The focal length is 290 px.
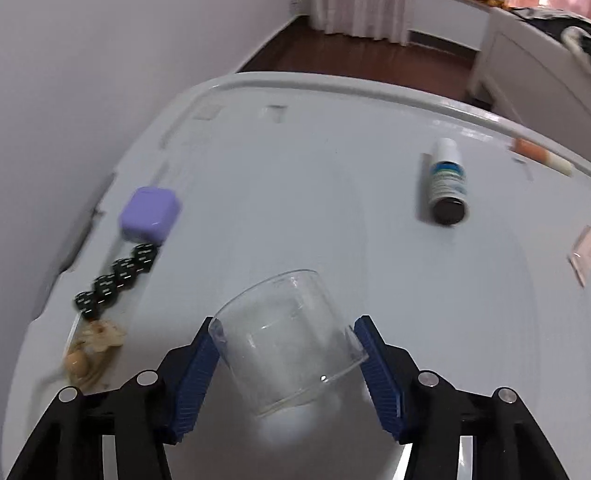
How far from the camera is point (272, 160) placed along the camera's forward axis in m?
0.188

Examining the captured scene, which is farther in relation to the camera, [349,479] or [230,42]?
[230,42]

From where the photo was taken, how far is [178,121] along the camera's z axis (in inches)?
8.49

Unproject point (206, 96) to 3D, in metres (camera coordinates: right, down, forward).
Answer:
(-0.083, -0.137, 0.240)

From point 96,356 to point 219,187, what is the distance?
12.3 centimetres

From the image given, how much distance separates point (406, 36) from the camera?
1315 millimetres

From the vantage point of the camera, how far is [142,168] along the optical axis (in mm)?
180

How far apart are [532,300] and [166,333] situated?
0.690ft

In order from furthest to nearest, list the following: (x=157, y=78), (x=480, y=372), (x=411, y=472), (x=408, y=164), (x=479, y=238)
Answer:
(x=157, y=78)
(x=408, y=164)
(x=479, y=238)
(x=480, y=372)
(x=411, y=472)

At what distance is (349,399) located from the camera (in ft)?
0.355

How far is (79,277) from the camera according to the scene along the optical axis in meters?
0.129

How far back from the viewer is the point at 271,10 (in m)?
1.013

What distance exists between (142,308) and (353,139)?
179 millimetres

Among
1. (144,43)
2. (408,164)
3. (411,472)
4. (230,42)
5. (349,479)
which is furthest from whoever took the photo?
(230,42)

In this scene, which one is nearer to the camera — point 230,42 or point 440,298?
point 440,298

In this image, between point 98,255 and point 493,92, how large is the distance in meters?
1.281

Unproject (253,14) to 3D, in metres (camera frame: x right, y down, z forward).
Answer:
(-0.156, -0.895, 0.865)

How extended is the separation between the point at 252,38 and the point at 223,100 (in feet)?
3.200

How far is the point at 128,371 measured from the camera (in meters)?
0.110

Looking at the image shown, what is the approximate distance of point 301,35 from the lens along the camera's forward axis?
55.38 inches

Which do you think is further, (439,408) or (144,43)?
(144,43)

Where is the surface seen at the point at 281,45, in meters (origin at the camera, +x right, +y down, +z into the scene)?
(-0.065, -1.001, 1.229)

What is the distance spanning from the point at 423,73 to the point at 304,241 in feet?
4.792
